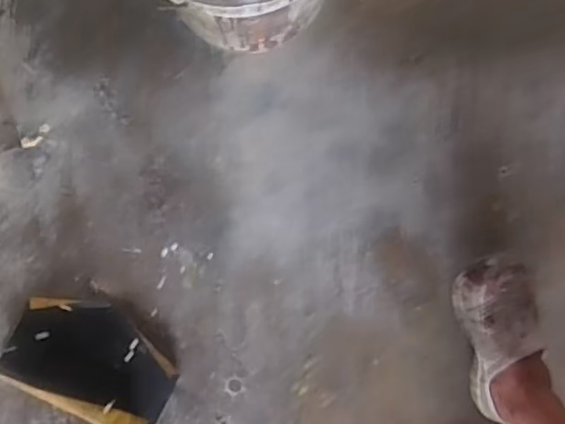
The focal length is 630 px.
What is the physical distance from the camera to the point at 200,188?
1.037 m

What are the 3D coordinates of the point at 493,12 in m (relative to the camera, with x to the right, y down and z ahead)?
(0.339, -0.323, 1.049)

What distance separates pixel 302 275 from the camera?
101.7cm

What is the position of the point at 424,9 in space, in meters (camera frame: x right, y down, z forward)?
(0.230, -0.330, 1.049)

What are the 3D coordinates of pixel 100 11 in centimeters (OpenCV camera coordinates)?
(-31.0, -34.3, 104.2)

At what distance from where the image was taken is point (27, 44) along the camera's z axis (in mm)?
1061

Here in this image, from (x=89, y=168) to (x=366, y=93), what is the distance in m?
0.477

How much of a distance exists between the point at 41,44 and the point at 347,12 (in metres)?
0.527

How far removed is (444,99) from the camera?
1.042m

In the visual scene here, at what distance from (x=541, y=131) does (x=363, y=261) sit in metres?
0.343

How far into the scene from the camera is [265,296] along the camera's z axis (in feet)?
3.343

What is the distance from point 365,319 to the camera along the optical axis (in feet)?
3.357

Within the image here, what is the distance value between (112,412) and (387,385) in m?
0.438

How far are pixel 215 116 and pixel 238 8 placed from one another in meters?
0.308

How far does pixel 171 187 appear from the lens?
1.037m

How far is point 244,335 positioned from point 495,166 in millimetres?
482

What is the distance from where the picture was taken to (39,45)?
1.060m

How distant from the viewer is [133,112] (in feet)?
3.407
